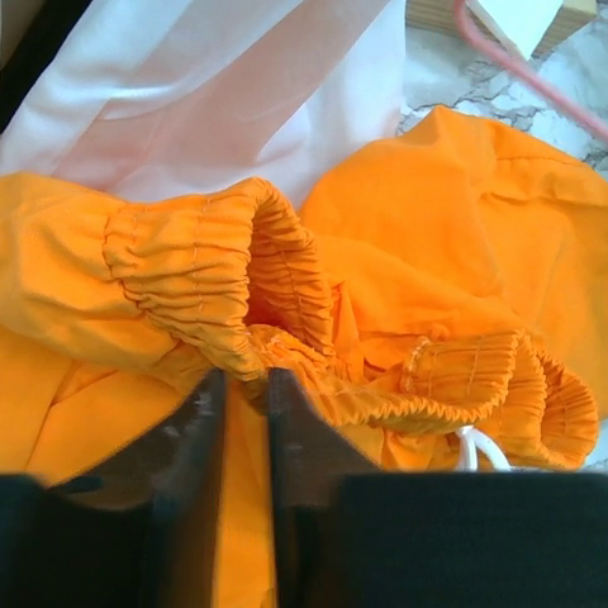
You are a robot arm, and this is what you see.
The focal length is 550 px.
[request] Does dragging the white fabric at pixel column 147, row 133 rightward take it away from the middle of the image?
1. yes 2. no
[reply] 2
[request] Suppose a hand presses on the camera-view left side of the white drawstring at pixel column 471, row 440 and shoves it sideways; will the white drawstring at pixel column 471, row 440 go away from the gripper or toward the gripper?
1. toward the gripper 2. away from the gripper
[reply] 2
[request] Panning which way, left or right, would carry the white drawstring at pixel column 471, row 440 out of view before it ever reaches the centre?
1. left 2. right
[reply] 1
